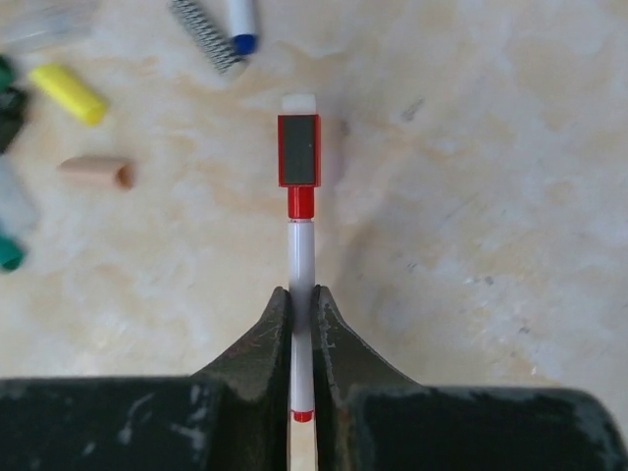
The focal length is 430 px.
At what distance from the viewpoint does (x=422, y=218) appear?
0.516 feet

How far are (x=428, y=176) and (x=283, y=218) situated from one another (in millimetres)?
58

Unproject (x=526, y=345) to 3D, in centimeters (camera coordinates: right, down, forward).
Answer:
(7.8, 4.1, 15.4)

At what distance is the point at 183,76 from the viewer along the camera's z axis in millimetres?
173

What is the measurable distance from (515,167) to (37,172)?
206mm

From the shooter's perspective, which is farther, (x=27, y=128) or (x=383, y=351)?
(x=27, y=128)

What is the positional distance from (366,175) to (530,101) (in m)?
0.06

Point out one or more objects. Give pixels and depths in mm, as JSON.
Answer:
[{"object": "red-capped pen", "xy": [300, 246], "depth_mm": 140}]

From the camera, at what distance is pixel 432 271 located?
6.25 inches

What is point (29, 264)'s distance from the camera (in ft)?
0.68

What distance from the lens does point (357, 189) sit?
16.2 centimetres

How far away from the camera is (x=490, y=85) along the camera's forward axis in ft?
0.48

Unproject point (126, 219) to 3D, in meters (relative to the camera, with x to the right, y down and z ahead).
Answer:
(-0.084, -0.007, 0.190)

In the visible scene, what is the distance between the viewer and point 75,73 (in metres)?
0.19

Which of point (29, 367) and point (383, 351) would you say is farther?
point (29, 367)

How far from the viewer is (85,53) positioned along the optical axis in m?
0.18

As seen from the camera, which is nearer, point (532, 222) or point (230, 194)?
point (532, 222)

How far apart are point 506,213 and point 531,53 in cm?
5.4
